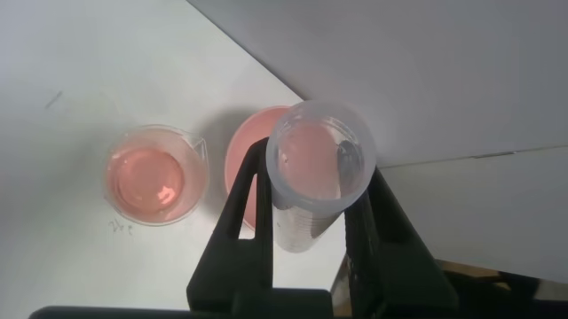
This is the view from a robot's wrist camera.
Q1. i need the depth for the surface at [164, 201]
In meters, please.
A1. The surface at [164, 201] sits about 0.319 m away.

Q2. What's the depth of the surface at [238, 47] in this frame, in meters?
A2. Roughly 0.386 m.

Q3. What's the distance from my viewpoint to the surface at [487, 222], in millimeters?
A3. Roughly 472 mm.

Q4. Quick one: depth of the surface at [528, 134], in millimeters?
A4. Roughly 300 mm from the viewpoint.

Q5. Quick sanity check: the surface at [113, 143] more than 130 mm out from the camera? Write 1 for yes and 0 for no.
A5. 1

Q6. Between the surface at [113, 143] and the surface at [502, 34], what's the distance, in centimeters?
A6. Best guess: 37.4 cm.

